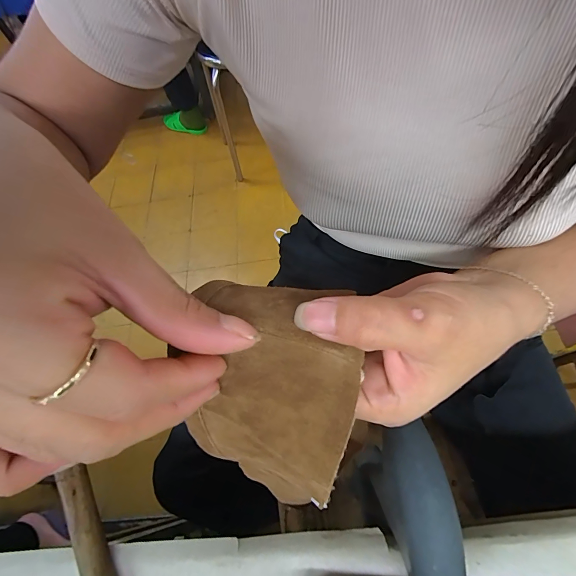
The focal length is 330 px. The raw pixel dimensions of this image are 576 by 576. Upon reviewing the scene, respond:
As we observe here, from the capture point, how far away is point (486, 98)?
16.8 cm

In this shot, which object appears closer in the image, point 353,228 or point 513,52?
point 513,52

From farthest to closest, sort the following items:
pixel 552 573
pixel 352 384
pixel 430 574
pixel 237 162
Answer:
pixel 237 162 > pixel 552 573 > pixel 430 574 > pixel 352 384

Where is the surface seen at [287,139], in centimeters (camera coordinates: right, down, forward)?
(0.0, -10.2, 22.9)

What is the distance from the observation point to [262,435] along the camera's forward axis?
14.8 centimetres

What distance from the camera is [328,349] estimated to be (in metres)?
0.135

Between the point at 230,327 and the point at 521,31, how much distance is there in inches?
7.03

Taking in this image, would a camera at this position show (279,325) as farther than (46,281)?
Yes

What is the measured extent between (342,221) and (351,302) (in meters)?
0.155

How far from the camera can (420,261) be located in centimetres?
33.8

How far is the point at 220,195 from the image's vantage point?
4.657 feet

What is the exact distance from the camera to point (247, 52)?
7.81 inches

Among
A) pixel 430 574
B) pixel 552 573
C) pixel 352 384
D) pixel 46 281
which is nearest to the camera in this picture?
pixel 46 281

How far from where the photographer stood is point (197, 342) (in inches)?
4.37

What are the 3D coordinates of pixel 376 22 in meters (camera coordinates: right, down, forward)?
(0.044, -0.133, 0.168)

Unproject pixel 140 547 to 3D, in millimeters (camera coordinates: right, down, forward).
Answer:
(-124, 220, 279)

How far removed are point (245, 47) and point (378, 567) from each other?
37.0 centimetres

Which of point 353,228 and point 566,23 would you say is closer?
point 566,23

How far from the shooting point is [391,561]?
25.0 centimetres

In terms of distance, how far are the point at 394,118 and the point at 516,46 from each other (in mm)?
59

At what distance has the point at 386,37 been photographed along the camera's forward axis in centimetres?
17.0

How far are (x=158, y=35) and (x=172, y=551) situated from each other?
15.05 inches

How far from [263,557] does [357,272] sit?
276mm
